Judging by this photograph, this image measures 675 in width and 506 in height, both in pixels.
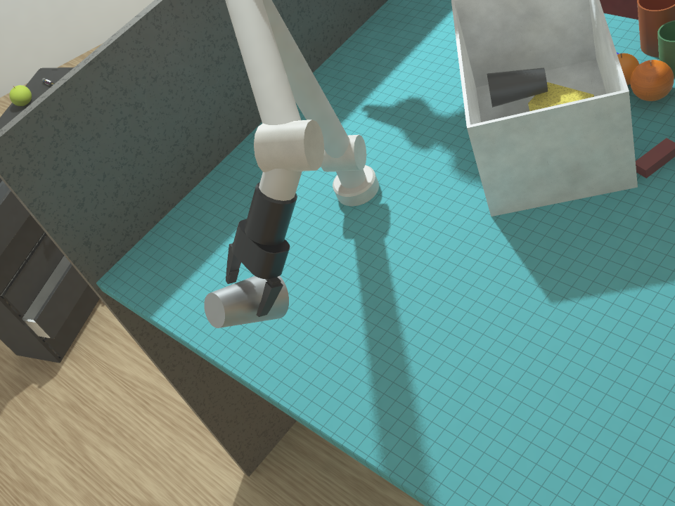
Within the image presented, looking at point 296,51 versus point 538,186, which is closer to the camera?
point 296,51

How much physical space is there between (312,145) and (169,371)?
106.9 cm

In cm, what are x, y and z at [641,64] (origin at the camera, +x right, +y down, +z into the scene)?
(57.0, -35.4, 165.1)

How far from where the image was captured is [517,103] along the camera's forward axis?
1.784 meters

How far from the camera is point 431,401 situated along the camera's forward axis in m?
1.397

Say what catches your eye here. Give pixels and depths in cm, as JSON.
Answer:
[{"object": "block", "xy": [655, 158], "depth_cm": 155.3}]

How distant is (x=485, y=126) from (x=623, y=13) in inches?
41.73

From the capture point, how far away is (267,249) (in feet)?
4.054

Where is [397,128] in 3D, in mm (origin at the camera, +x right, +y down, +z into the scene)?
(127, -263, 1854)

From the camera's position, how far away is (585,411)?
4.278ft

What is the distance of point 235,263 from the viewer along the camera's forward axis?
4.355 ft

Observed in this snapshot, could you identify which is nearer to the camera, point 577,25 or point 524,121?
point 524,121

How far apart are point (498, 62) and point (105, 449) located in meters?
1.666

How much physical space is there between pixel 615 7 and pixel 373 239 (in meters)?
1.096

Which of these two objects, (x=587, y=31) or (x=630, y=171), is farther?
(x=587, y=31)

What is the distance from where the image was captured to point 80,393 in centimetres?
284.6

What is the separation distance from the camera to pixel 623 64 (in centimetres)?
168.4

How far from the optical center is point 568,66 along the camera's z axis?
5.936ft
